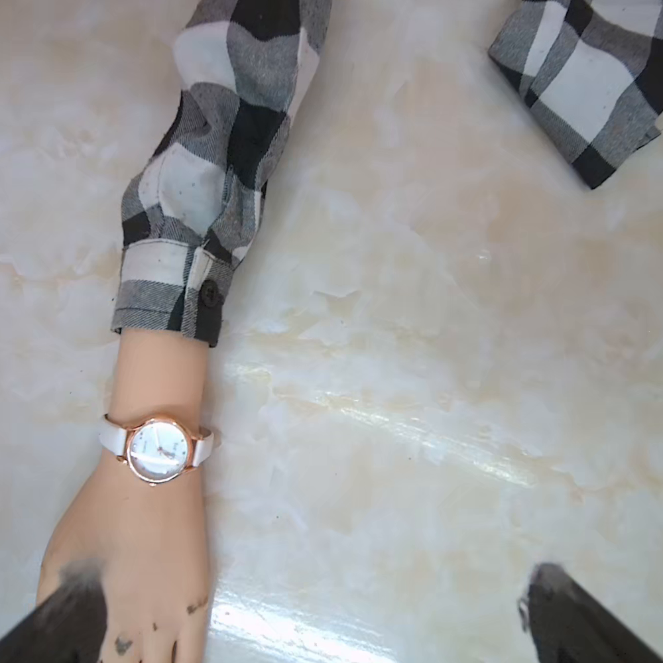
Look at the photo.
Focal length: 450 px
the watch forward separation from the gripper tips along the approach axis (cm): 11
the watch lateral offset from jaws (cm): left: 7
